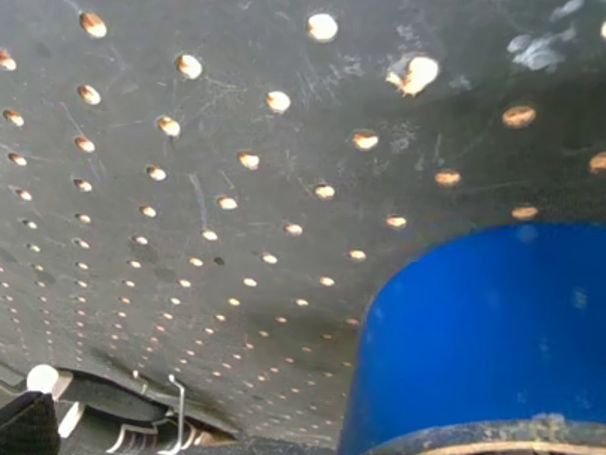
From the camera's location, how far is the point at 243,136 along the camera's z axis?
0.113 metres

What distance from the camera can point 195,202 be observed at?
0.443ft

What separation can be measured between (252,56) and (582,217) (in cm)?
7.5

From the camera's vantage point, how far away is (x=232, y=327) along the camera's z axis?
0.194 meters

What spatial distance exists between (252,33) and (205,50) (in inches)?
0.42

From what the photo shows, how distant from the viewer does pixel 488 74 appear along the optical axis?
0.088 metres

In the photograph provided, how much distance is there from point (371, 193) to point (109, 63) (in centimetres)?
6.5

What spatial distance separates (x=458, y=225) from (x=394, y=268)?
0.026m

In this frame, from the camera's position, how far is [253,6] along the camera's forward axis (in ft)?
0.288

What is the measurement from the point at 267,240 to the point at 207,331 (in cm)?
7.9

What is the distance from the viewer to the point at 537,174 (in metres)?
0.102

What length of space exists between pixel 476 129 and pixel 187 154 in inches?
2.58

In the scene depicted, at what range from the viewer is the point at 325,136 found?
0.106 m

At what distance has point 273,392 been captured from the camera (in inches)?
9.71

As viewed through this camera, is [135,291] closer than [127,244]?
No

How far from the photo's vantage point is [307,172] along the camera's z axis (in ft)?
0.381

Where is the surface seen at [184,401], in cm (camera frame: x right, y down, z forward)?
(-7.2, 10.7, 28.9)

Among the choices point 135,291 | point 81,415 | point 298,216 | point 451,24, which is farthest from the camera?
point 81,415

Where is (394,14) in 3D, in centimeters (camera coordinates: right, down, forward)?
(1.4, -3.4, 8.2)

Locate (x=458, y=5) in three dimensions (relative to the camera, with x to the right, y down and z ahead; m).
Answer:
(0.023, -0.034, 0.079)

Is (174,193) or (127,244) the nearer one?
(174,193)

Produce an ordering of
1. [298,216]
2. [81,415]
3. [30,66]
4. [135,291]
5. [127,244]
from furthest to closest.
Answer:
[81,415]
[135,291]
[127,244]
[298,216]
[30,66]

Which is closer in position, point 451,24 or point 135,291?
point 451,24
